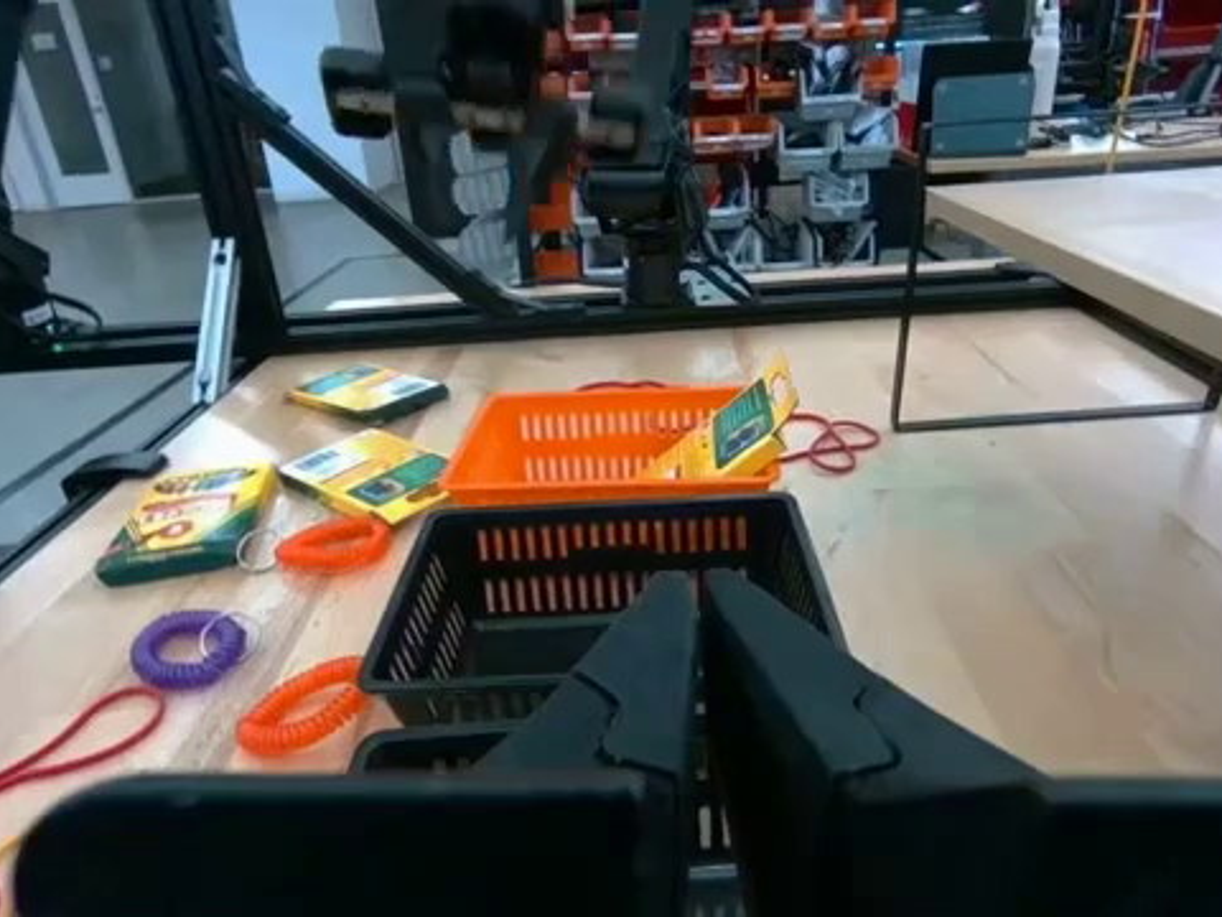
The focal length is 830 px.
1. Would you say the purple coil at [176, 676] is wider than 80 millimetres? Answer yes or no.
no
